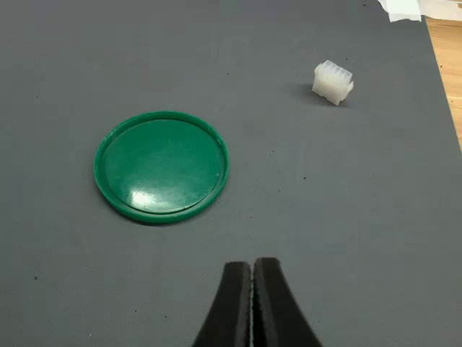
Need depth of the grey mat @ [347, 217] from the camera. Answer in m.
~0.277 m
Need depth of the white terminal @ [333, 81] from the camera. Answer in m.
~0.325 m
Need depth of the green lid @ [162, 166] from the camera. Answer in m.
~0.290 m
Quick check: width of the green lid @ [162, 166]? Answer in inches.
~3.4 in
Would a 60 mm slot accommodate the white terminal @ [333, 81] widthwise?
yep
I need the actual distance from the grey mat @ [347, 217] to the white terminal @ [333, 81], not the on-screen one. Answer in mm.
~107 mm
